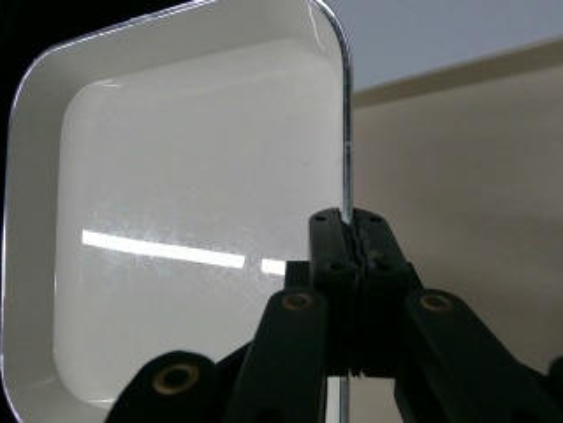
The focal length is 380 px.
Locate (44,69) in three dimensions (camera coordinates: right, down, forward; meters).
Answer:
(-0.131, -0.079, 0.220)

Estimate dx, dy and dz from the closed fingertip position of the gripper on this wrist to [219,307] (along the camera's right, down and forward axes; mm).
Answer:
(-44, 37, 62)

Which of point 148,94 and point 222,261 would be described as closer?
point 222,261

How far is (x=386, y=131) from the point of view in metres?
0.24

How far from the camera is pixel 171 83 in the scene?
8.10 inches

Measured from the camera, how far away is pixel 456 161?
0.20m

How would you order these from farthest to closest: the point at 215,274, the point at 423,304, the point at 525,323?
the point at 215,274 > the point at 525,323 > the point at 423,304

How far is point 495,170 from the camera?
175mm

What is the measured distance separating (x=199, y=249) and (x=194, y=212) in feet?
0.06

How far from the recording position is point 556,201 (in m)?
0.15

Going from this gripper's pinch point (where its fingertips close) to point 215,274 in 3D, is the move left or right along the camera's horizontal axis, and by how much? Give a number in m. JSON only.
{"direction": "left", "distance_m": 0.046}

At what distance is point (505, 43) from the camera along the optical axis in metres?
0.20

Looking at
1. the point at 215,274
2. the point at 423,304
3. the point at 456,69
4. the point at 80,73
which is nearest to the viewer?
the point at 423,304

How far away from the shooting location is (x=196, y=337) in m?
0.18

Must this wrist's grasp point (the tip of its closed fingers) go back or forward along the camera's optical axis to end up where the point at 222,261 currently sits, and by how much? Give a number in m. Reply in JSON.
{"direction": "forward", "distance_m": 0.064}

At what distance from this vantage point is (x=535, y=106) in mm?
168

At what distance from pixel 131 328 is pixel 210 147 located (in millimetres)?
99

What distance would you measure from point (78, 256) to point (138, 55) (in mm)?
116

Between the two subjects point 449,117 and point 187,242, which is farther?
point 449,117

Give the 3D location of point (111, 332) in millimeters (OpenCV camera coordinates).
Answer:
(-88, 62, 203)

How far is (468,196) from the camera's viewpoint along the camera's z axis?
183mm

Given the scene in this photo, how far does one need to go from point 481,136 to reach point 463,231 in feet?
0.16

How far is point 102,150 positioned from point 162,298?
95mm

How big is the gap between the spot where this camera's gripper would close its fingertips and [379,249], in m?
0.03

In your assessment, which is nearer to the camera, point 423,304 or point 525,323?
point 423,304

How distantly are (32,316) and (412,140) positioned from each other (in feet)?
0.77

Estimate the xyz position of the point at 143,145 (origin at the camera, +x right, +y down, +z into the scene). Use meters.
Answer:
(-0.073, -0.035, 0.209)
